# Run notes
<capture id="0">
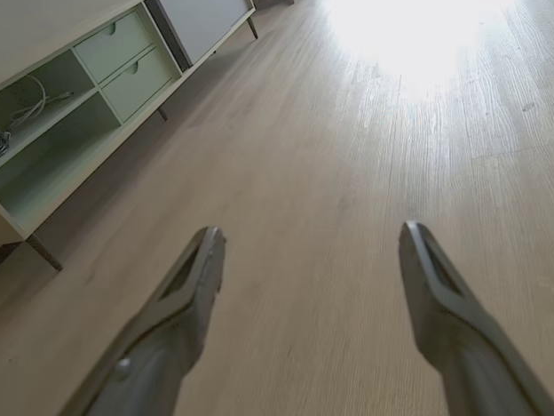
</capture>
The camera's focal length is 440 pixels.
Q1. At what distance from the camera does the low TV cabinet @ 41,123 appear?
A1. 1.34 m

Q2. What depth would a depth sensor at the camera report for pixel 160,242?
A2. 1.22 m

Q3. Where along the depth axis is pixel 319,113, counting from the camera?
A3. 1.44 m

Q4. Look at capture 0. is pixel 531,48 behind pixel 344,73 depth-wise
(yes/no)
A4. no

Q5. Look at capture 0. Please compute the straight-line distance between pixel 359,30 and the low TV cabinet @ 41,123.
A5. 1.37 m

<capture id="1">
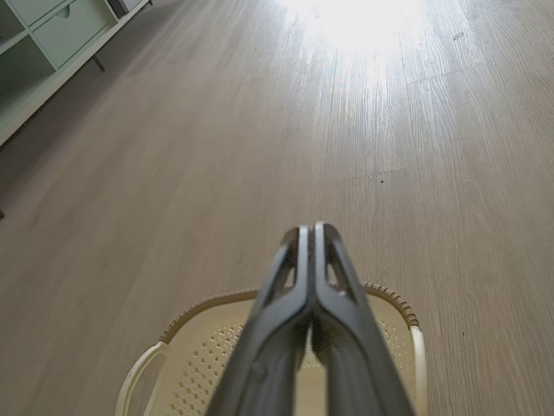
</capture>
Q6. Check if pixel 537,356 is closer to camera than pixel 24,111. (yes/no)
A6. yes

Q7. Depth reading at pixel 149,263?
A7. 0.89 m

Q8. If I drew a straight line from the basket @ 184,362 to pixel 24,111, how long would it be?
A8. 1.15 m

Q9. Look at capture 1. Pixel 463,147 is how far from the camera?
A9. 0.77 m

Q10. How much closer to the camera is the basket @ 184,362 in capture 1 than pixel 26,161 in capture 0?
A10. 1.10 m

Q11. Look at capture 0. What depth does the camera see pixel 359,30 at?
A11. 1.95 m

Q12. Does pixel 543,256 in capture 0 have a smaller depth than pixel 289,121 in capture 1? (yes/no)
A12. yes

